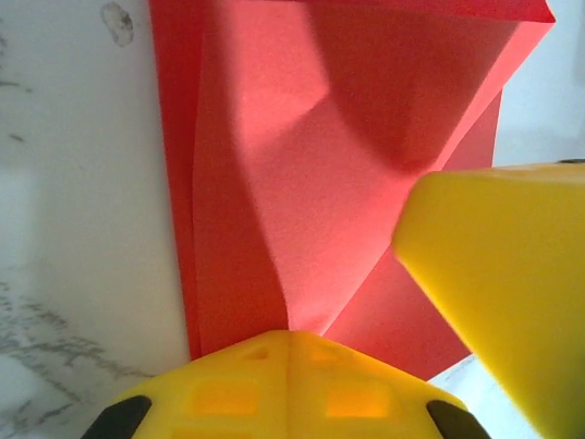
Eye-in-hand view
> Distance of the spot at [375, 254] from the lens?
around 9.7 centimeters
> what is distance of the spot at [248, 8] to the camera
around 6.1 centimeters
> please estimate depth for the spot at [391, 39]
around 7.2 centimeters
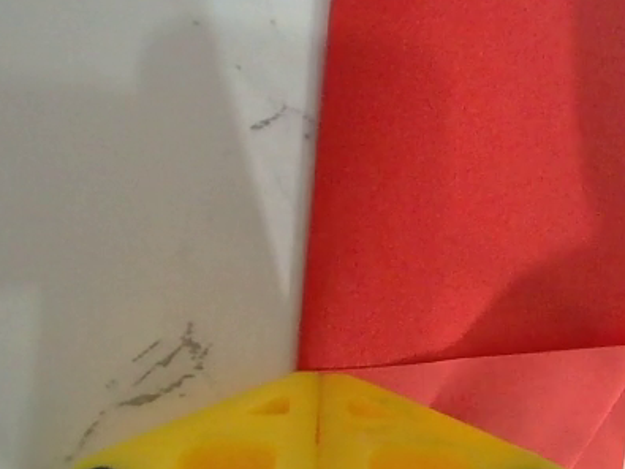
> Distance of the spot at [272, 46] from the lens?
around 8.6 centimeters
> what is distance of the spot at [518, 303] to the camera
around 12.0 centimeters
> please estimate depth for the spot at [600, 354]
around 13.7 centimeters
